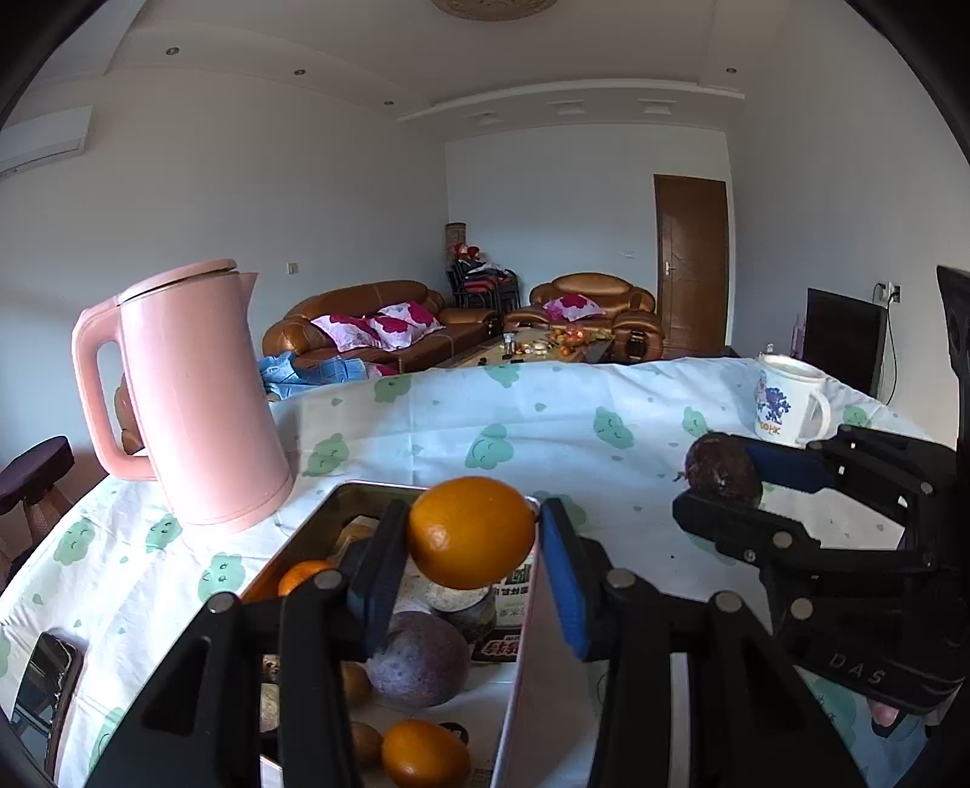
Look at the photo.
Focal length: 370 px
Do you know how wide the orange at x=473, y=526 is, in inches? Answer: 1.5 inches
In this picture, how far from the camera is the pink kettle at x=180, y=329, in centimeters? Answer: 20.9 centimeters
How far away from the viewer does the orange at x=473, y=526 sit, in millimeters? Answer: 100 millimeters
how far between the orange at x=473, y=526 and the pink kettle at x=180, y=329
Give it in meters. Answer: 0.265 meters
